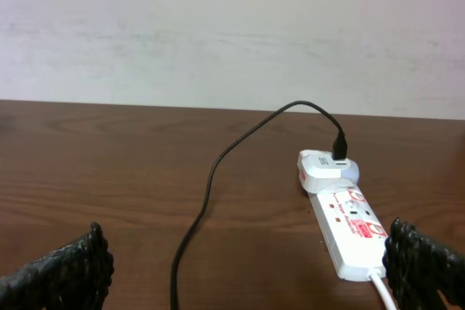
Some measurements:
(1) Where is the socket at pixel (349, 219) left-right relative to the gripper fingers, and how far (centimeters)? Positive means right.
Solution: 11.3
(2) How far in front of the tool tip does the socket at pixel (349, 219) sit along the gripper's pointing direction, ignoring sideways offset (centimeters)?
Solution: 17.3
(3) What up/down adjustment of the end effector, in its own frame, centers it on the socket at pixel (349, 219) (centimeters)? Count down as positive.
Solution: 11.7
